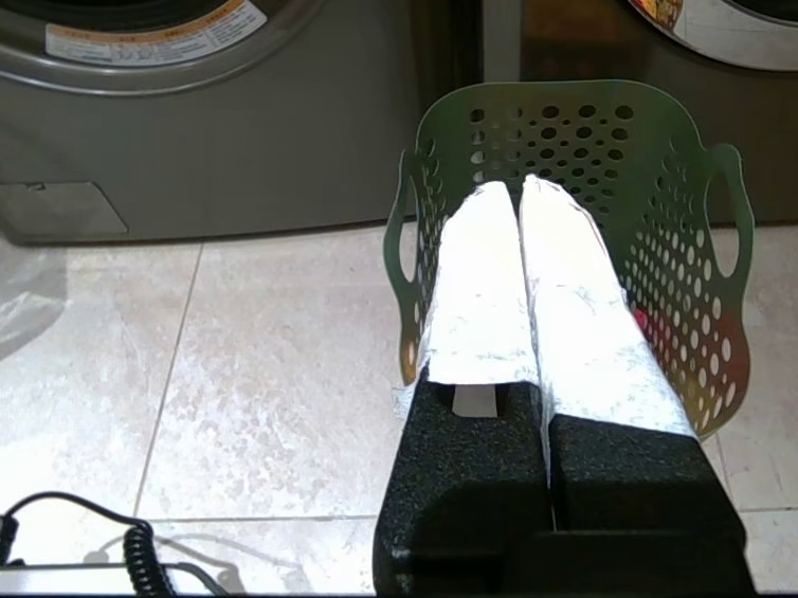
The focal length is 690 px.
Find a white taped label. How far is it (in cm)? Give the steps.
Pixel: (182, 43)
Endpoints: (49, 53), (266, 19)
Size in the image = √((266 − 49)² + (53 − 19)²) = 220 px
Actual size ≈ 25.0 cm
Distance from the camera = focal length × actual size ÷ size in the image = 690 × 25.0 ÷ 220 = 78.4 cm
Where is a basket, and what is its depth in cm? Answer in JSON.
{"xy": [600, 133], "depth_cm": 78.8}
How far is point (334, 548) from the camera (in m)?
0.759
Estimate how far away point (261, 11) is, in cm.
75.4
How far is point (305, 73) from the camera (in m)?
0.791
